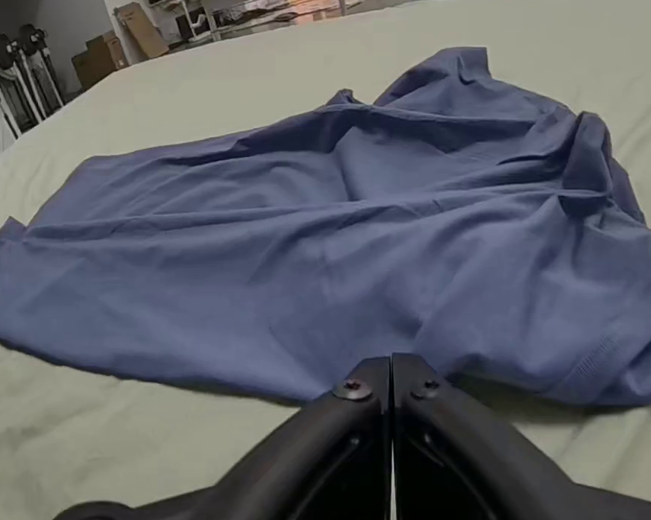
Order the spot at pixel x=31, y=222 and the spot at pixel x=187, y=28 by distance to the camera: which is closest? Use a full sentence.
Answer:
Of the spot at pixel x=31, y=222 and the spot at pixel x=187, y=28, the lower depth value goes to the spot at pixel x=31, y=222.
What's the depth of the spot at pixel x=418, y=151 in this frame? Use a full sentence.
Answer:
Along the camera's viewing axis, the spot at pixel x=418, y=151 is 33.6 centimetres out.
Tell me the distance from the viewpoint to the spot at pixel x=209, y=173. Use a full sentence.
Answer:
In camera coordinates, the spot at pixel x=209, y=173 has a depth of 42.8 centimetres.
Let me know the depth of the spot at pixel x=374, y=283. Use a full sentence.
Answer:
The camera is separated from the spot at pixel x=374, y=283 by 23.6 centimetres.
